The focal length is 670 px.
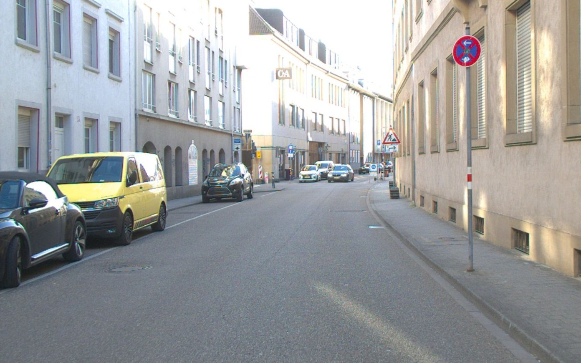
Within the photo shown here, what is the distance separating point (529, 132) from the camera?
1090 cm

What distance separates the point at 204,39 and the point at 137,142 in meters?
12.5

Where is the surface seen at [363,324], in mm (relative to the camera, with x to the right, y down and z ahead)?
(730, 1369, 6759)

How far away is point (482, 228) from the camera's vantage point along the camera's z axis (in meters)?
13.8

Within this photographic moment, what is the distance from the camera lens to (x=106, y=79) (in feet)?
75.4

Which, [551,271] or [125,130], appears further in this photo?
[125,130]

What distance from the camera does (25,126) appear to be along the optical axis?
1772cm

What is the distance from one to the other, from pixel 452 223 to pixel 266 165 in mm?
43221

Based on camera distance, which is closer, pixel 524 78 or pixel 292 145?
pixel 524 78

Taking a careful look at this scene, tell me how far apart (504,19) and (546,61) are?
241 cm

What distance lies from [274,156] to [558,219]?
2006 inches

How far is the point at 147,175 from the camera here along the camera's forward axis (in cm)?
1596

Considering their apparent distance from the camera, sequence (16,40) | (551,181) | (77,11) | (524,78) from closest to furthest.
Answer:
1. (551,181)
2. (524,78)
3. (16,40)
4. (77,11)

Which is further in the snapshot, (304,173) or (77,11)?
(304,173)

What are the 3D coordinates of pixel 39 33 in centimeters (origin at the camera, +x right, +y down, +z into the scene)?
(-664, -374, 1807)

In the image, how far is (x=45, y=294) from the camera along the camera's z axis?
869 centimetres

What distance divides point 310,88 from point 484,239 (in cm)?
6267

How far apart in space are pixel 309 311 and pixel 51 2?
14729 millimetres

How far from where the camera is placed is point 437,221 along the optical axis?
57.4 ft

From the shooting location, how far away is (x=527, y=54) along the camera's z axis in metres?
10.9

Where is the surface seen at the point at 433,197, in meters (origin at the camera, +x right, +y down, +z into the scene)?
(4.22, 0.47, 19.73)

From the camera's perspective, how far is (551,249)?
30.9 ft

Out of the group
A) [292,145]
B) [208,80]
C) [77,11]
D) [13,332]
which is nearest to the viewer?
[13,332]
